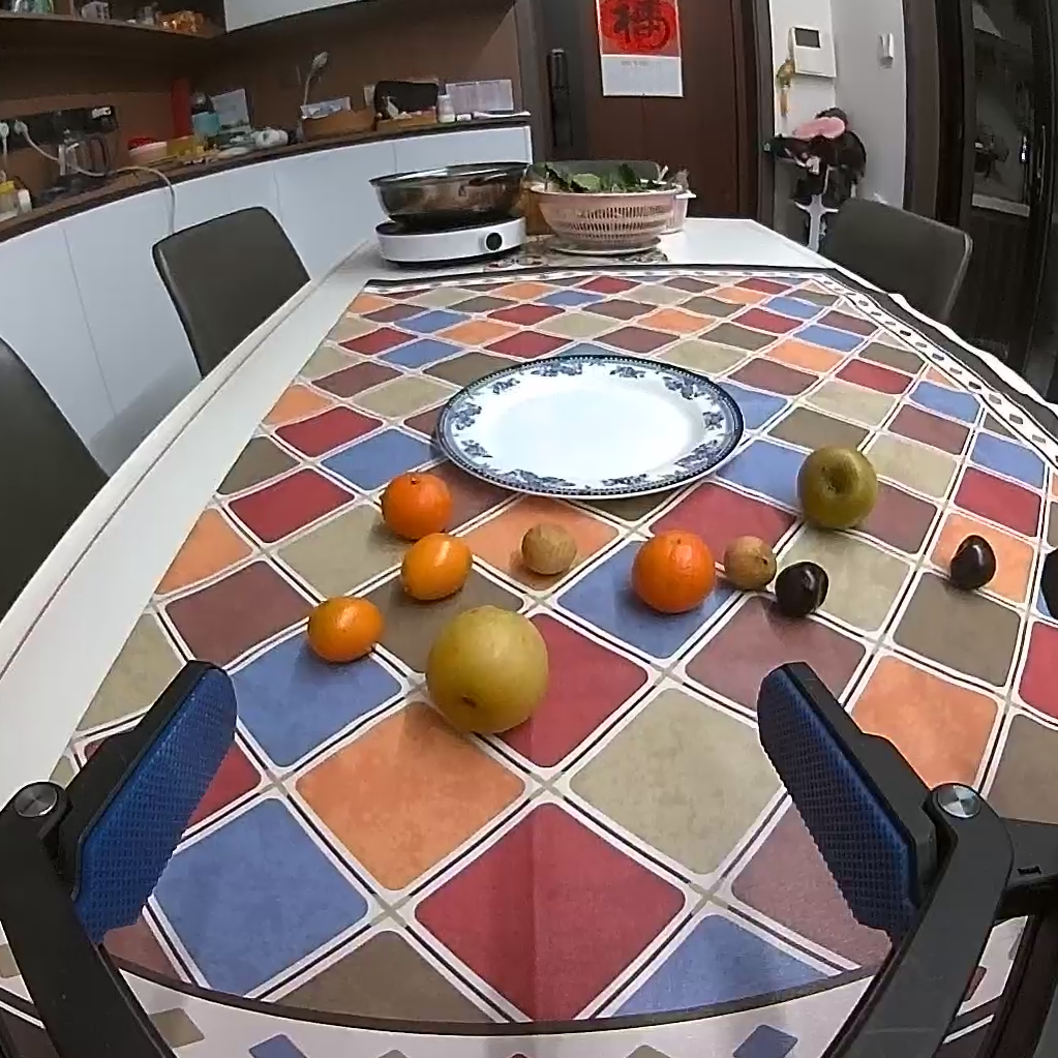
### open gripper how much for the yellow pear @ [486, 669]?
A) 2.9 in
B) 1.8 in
B

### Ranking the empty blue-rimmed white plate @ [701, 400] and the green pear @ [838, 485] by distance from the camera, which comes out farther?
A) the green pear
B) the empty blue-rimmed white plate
B

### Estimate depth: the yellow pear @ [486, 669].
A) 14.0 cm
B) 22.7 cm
B

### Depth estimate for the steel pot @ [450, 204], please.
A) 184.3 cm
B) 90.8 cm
B

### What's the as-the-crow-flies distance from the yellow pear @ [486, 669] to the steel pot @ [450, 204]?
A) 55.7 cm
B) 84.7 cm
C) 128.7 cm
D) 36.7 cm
B

